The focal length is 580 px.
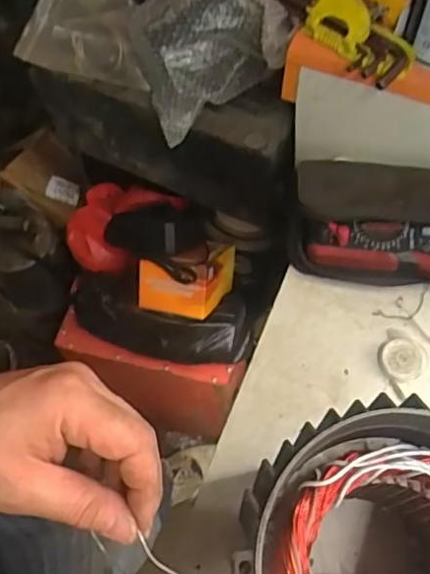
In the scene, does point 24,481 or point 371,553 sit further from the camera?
point 371,553

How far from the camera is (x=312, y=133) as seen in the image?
0.642 m

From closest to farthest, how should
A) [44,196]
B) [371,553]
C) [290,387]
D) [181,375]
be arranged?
[371,553]
[290,387]
[181,375]
[44,196]

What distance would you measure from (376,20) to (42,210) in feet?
2.391

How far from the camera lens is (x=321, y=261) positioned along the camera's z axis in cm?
56.6

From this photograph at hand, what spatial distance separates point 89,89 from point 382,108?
365 mm

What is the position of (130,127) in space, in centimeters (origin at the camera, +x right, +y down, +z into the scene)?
(-10.5, -20.0, 74.4)

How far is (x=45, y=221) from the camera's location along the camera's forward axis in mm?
1108

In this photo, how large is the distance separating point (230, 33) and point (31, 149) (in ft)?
1.951

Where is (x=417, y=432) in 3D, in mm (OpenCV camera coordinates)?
(120, 86, 331)

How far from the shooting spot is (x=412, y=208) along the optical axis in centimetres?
54.2

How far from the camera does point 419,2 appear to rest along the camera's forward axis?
544 mm

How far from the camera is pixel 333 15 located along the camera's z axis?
56.4cm

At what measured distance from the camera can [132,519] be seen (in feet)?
0.920

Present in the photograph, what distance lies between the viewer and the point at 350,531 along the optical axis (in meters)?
0.469

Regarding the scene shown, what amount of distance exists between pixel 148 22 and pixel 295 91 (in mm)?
176

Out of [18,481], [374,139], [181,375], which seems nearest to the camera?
[18,481]

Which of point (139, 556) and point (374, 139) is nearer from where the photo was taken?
point (374, 139)

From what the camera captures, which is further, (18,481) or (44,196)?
(44,196)

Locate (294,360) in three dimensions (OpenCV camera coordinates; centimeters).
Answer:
(7.6, 7.0, 54.3)

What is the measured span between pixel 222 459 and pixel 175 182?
42.9 cm

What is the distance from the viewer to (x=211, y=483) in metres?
0.496

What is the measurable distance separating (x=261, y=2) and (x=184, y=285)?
14.74 inches
